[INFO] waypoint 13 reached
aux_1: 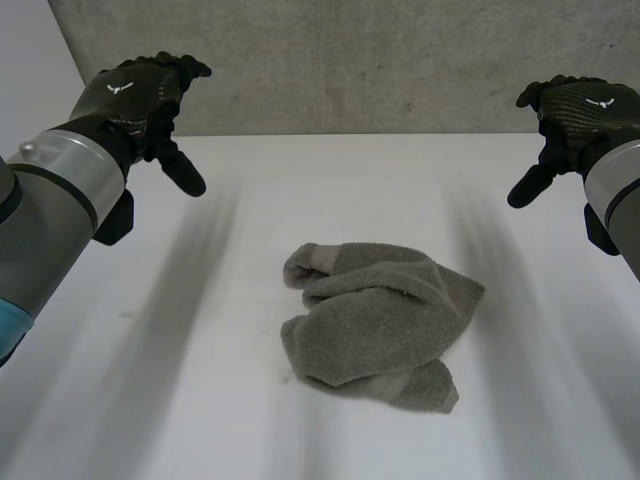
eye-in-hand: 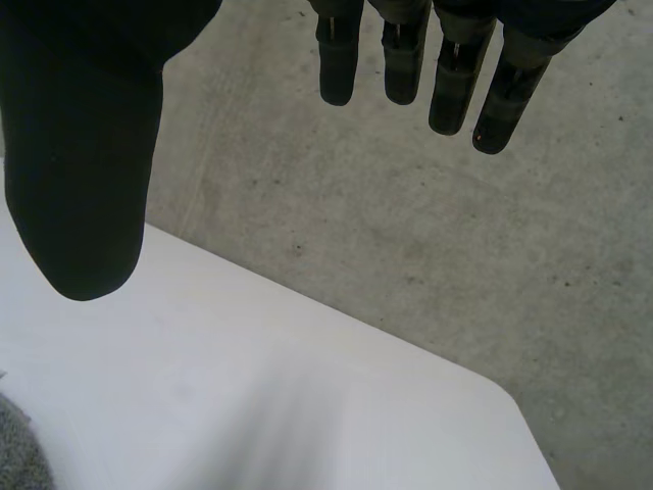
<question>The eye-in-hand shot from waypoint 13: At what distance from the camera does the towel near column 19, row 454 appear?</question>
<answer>27.5cm.</answer>
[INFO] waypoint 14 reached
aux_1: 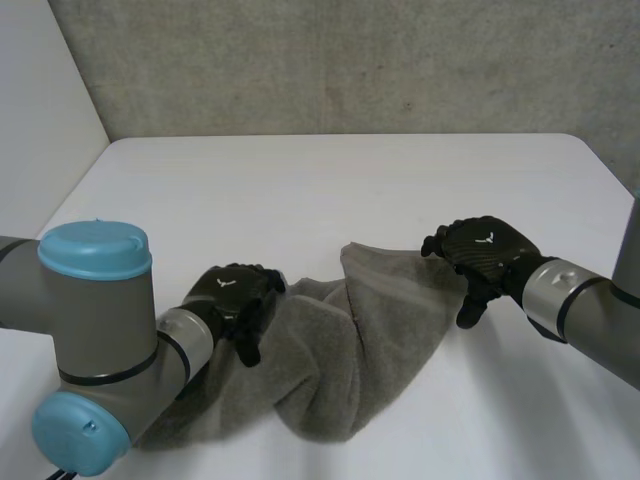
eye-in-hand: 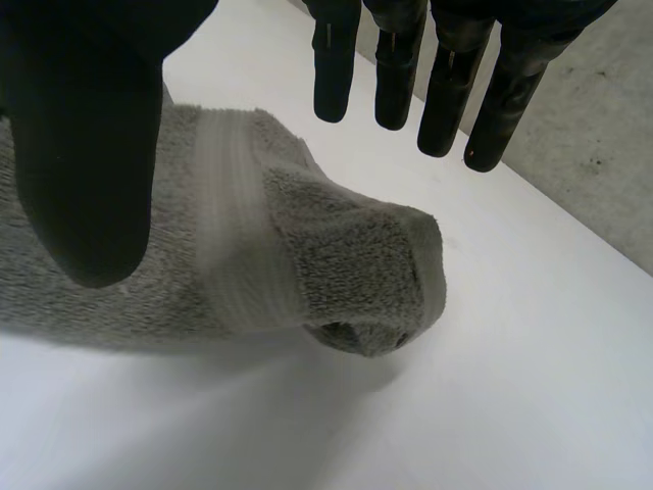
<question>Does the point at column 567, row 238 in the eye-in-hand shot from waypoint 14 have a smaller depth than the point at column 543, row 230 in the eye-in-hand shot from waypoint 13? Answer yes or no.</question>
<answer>Yes.</answer>
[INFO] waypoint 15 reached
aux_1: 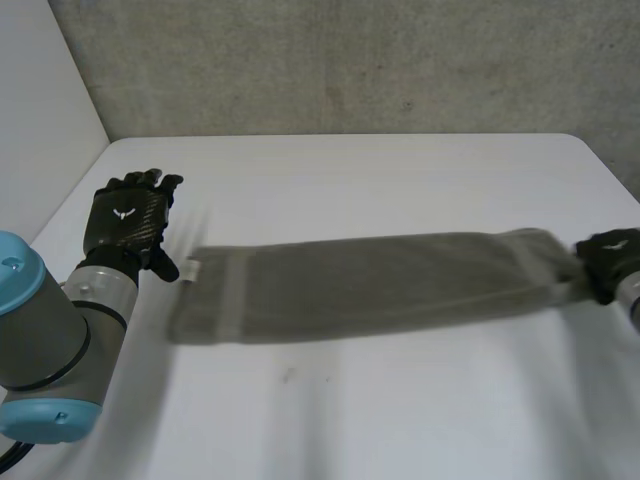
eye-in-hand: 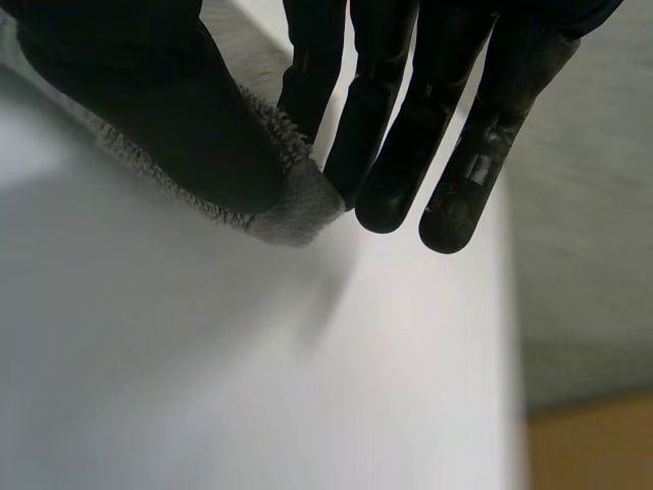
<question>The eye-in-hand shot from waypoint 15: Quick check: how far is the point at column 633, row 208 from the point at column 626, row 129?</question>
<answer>12.6cm.</answer>
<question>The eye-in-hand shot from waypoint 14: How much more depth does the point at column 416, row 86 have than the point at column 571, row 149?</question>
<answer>12.9cm.</answer>
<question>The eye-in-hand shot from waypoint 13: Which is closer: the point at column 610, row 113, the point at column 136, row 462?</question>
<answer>The point at column 136, row 462.</answer>
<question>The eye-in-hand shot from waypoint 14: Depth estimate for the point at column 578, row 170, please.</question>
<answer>57.5cm.</answer>
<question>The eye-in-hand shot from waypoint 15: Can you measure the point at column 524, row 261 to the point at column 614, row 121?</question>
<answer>25.9cm.</answer>
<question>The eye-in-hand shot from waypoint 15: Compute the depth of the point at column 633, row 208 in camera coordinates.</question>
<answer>60.3cm.</answer>
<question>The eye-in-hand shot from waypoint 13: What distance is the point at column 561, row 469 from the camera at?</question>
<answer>73.3cm.</answer>
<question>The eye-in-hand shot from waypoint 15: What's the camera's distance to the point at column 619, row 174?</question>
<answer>58.4cm.</answer>
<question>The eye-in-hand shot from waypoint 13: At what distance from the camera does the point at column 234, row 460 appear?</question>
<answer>34.5cm.</answer>
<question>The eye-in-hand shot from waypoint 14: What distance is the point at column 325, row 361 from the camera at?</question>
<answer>22.4cm.</answer>
